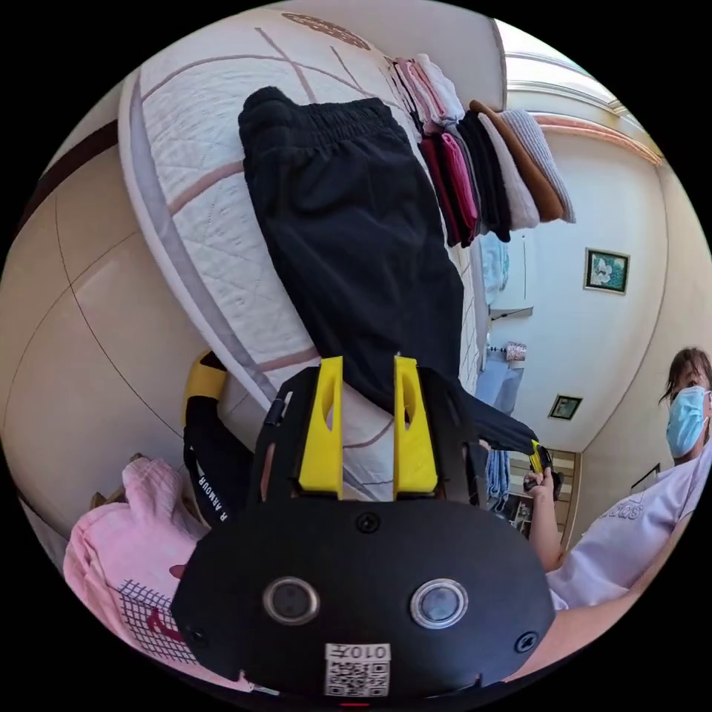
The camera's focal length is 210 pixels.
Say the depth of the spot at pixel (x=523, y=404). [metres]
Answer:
About 3.42 m.
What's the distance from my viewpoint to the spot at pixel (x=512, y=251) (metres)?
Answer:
About 1.93 m.
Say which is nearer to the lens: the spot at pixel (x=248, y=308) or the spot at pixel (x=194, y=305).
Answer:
The spot at pixel (x=194, y=305).
